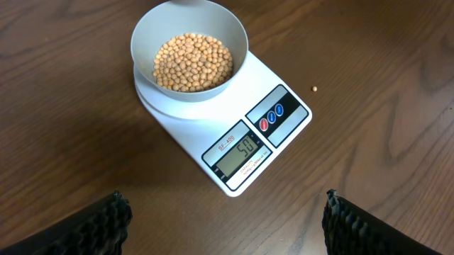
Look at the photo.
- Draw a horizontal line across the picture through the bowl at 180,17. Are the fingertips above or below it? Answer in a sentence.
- The fingertips appear below the bowl at 180,17 in the picture.
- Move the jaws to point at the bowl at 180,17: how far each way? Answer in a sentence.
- Jog 0.06 meters left and 0.07 meters up.
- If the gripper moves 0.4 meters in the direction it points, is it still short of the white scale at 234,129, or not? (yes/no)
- No
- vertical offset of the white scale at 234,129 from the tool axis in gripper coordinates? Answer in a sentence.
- Go 0.05 meters down.
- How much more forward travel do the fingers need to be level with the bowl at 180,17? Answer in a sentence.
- It's 0.23 meters.
